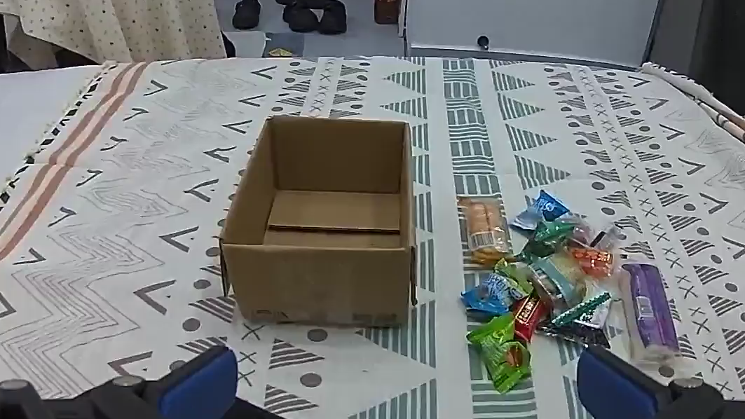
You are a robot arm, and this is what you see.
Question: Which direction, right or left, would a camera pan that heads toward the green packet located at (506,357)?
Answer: right

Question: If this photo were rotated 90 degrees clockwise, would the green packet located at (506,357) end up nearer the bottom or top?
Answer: bottom

